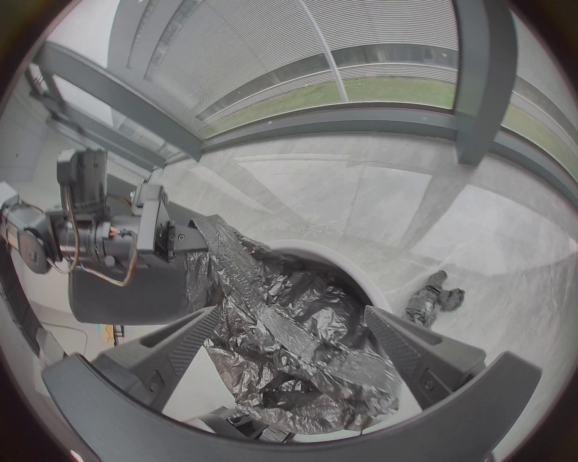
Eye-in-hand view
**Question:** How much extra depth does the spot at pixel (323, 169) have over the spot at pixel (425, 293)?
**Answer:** Around 260 millimeters deeper.

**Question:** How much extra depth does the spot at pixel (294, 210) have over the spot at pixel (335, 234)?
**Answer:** Around 84 millimeters deeper.

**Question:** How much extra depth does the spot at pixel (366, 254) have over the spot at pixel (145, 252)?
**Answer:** Around 242 millimeters deeper.

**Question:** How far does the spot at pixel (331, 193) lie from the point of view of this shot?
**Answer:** That's 435 millimeters.

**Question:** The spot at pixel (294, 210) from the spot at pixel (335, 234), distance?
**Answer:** About 152 millimeters.

